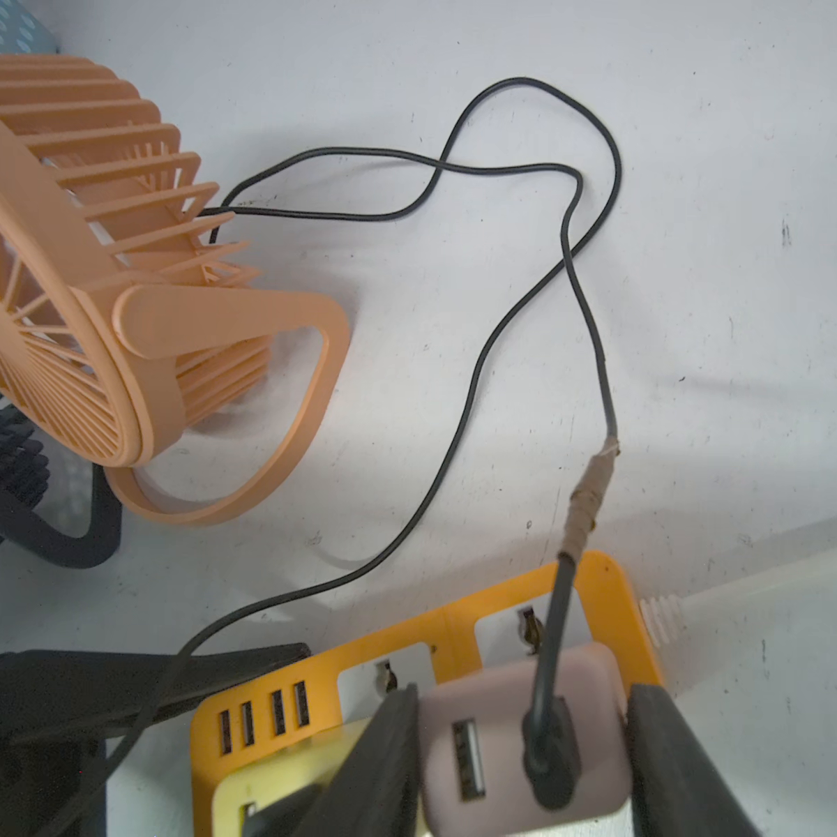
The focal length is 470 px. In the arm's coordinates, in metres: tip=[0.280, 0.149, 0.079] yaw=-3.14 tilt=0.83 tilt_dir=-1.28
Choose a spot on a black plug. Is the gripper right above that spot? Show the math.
Black plug: pixel (550, 755)
Where the gripper would land: (511, 705)
Gap right in the picture ≈ 0.011 m
Gap up in the picture ≈ -0.004 m
Picture right, in the arm's axes = (cos(yaw), sin(yaw)) = (cos(-3.14), sin(-3.14)) = (-1.000, -0.002)
Picture up, in the arm's axes = (-sin(yaw), cos(yaw)) = (0.002, -1.000)
Move = gap right · picture right + gap up · picture up = 0.011 · (-1.000, -0.002) + (-0.004) · (0.002, -1.000) = (-0.011, 0.004) m
Target = tip + move = (0.280, 0.149) + (-0.011, 0.004) = (0.269, 0.153) m
Length of the move = √((-0.011)² + 0.004²) = 0.012 m
Lined up (within 0.02 m)? 0.012 < 0.02, so yes
